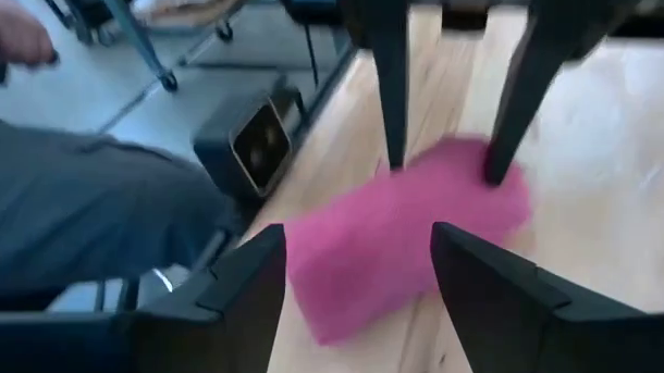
<question>Compare the spot at pixel (380, 168) with the spot at pixel (492, 312): which one is closer to the camera?</question>
<answer>spot at pixel (492, 312)</answer>
<question>Which is at less depth: the spot at pixel (342, 321) or the spot at pixel (200, 283)?</question>
<answer>spot at pixel (200, 283)</answer>
<question>Distance of the spot at pixel (514, 213) from the lens in centimetres? Leave out the unit.</question>
<answer>14.7</answer>
